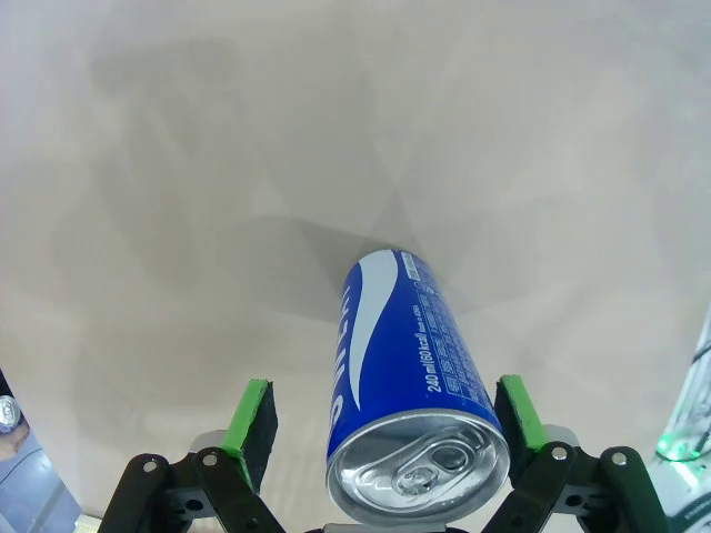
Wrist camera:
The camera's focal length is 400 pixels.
**Is the blue can at (x=402, y=372) at less than 70 millimetres from the camera? (yes/no)**
no

**I want to know how far the desk at (x=334, y=132) is from the camera. Roughly is fine.**
193 millimetres

**For point (x=551, y=26) and point (x=494, y=355), which is farther from the camera?**
point (x=494, y=355)

**Estimate the distance from the camera to point (x=440, y=182). Roughly is fine.**
201 millimetres

**what's the real distance the desk at (x=334, y=132) to the blue can at (x=402, y=372)
Roughly is fine.**
131 millimetres

**I need to know which of point (x=173, y=364) and point (x=624, y=200) is farther from the camera.**
point (x=173, y=364)

